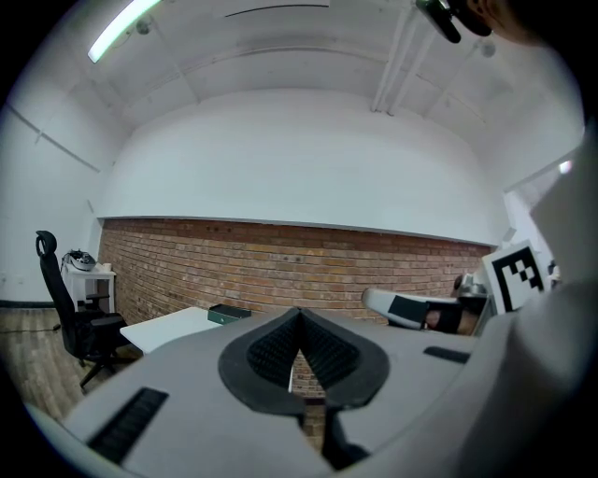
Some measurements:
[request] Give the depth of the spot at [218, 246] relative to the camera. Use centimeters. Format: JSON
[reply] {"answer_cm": 99.6}
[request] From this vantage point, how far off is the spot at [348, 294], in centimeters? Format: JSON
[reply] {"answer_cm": 92.2}
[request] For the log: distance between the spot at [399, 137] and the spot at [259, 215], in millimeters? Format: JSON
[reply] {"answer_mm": 1503}
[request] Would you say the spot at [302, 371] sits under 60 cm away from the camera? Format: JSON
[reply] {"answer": false}
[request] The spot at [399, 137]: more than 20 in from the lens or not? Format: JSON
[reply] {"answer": true}
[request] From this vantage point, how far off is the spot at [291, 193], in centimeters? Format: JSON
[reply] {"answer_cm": 91.1}
